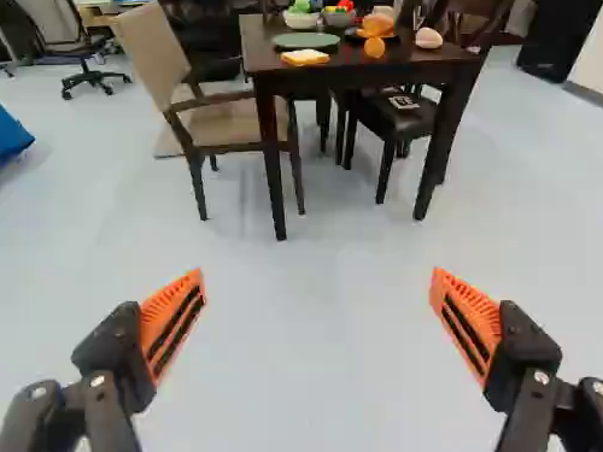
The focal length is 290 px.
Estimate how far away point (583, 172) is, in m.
1.78
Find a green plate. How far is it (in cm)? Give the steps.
Position in the image: (299, 40)
Edges: (271, 40), (339, 40)
Apparent span = 339 - 271 = 68 px
True span: about 25.1 cm
Depth = focal length * true span / apparent span = 290 * 25.1 / 68 = 107.0 cm
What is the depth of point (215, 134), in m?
1.18
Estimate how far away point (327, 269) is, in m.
1.20
